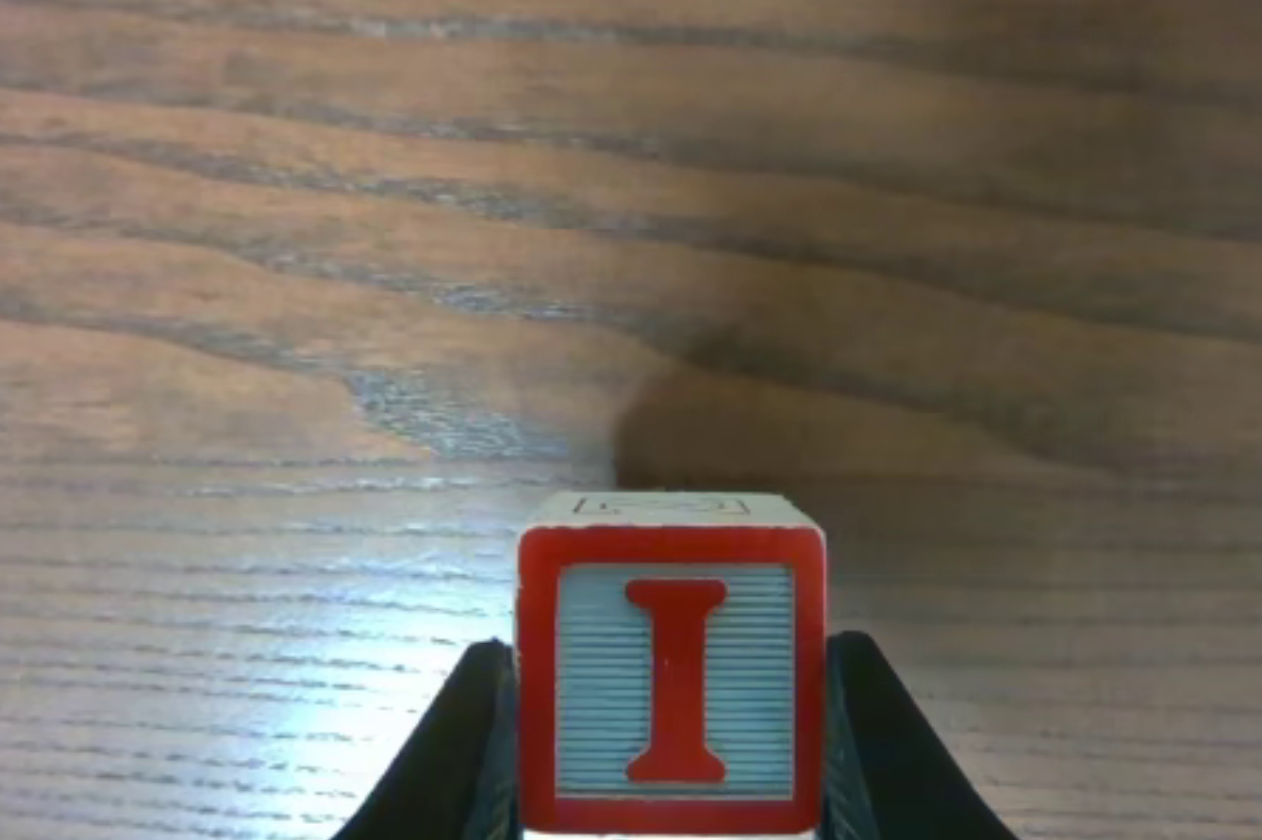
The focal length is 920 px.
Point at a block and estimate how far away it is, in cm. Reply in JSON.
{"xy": [672, 581], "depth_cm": 8.5}
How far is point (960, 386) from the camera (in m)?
0.129
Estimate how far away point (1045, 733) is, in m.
0.129
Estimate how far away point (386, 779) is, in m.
0.070
